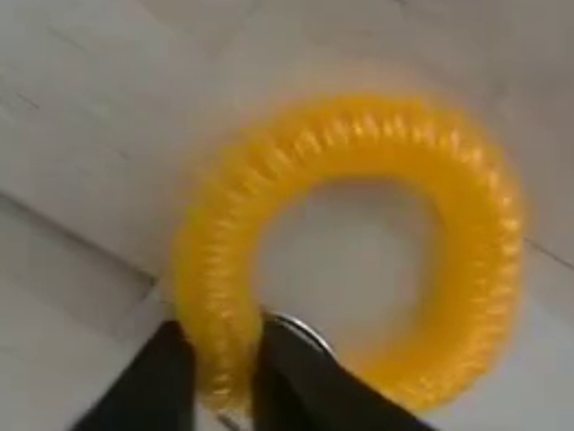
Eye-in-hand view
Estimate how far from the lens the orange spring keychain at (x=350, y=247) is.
About 4.0 inches.
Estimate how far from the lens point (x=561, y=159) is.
Somewhere near 3.9 inches.
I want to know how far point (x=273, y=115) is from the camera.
Roughly 3.6 inches.
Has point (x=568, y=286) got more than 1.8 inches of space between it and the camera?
yes
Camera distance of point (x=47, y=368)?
4.3 inches, roughly.
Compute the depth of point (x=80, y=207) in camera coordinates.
Around 3.7 inches.
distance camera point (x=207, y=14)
Close to 3.3 inches.
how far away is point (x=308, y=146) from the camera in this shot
I'd say 3.5 inches.
